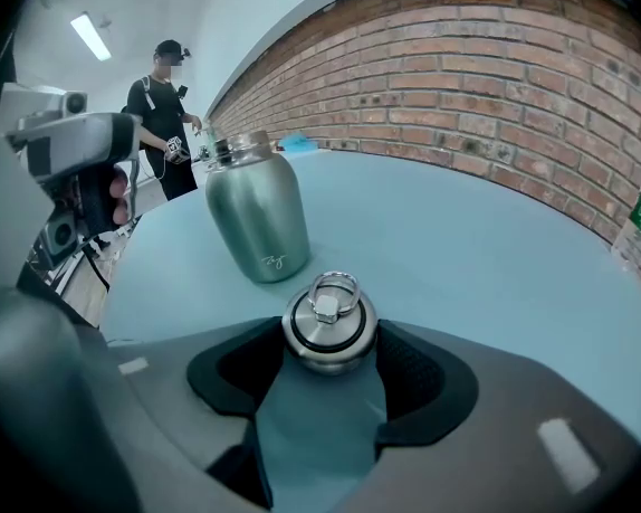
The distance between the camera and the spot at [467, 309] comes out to 10.7 centimetres.
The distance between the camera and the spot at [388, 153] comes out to 51.0 centimetres.
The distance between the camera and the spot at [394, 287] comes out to 13.4 centimetres.
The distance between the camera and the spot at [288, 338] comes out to 8.6 centimetres.
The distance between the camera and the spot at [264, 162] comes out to 10.1 centimetres.
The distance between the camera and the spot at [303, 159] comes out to 57.3 centimetres.
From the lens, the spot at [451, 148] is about 34.5 centimetres away.
